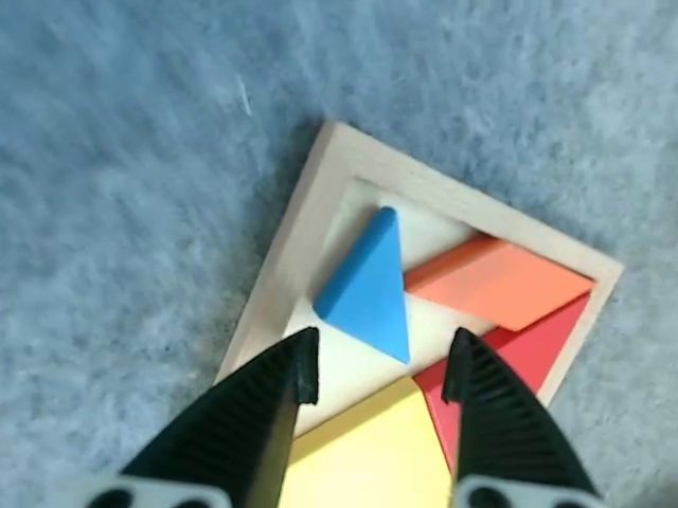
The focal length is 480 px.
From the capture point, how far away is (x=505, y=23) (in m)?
0.13

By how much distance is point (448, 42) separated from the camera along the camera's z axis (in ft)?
0.40

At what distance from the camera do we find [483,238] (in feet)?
0.47

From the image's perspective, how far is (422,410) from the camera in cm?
15.1

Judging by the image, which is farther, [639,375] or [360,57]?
[639,375]

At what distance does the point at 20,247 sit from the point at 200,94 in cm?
4.9

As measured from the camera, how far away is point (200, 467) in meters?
0.08

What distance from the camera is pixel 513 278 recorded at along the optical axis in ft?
0.48

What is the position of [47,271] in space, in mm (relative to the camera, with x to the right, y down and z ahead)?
(-65, 4, 103)

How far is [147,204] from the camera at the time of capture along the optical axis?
107 millimetres

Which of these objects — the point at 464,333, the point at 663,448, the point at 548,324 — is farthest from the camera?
the point at 663,448

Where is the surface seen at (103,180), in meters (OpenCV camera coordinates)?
(-0.052, -0.016, 0.102)

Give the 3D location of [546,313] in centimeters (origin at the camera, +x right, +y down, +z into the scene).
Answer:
(6.5, 2.0, 15.9)

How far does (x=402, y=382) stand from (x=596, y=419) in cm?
11.6

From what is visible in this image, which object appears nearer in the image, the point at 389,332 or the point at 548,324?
the point at 389,332

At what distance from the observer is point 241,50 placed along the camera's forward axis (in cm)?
10.4

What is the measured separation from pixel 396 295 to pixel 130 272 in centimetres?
6.7

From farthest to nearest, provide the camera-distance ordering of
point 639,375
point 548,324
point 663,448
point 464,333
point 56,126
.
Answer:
point 663,448 → point 639,375 → point 548,324 → point 464,333 → point 56,126

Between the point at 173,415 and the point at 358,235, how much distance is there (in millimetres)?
69

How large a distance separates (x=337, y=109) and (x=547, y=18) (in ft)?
0.22

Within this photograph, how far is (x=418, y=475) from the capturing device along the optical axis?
16.1 cm

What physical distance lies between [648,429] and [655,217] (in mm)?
119
